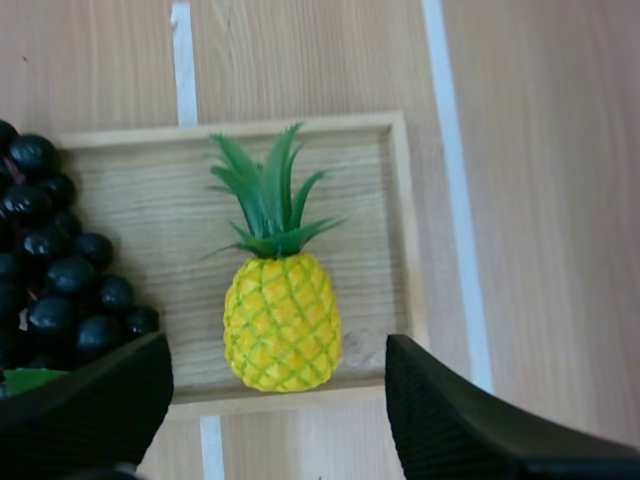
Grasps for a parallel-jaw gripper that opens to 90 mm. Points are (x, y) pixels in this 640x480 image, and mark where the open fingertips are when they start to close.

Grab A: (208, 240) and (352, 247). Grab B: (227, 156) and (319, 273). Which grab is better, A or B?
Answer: A

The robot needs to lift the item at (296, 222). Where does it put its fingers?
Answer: [[215, 261], [347, 254]]

